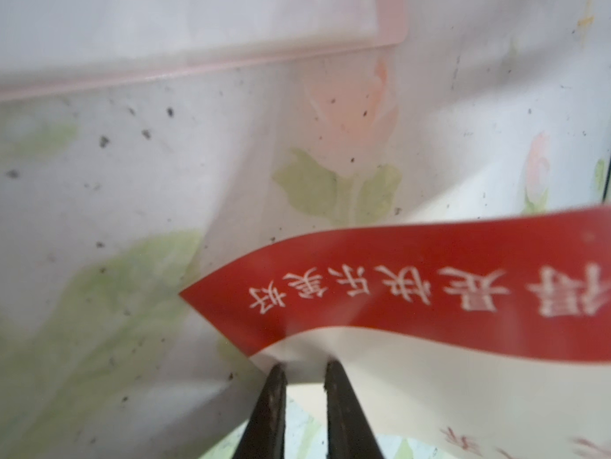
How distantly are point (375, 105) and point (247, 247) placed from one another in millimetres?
60

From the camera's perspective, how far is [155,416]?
0.080 metres

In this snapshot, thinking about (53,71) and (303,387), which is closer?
(53,71)

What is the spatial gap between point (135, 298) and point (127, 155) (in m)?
0.031

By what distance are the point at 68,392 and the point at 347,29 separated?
0.354 feet

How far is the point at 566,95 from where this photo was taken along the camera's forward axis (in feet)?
0.602

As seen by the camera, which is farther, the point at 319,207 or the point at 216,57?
the point at 319,207

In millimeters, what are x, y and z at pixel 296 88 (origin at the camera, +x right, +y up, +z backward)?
(-2, 36, -79)

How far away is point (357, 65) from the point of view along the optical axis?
8.9 cm

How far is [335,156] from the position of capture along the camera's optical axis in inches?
3.64

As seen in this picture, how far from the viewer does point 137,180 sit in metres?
0.064

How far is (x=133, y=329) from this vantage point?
0.072 meters

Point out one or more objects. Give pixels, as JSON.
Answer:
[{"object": "red-and-cream card", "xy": [445, 293]}]

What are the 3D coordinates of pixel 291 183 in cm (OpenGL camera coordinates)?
(-0.4, 1.3, -8.6)

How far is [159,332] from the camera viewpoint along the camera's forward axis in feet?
0.247

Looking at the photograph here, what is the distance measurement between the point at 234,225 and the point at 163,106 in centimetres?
3.1

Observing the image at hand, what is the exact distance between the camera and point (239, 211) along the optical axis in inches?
3.12

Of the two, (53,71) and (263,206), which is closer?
(53,71)
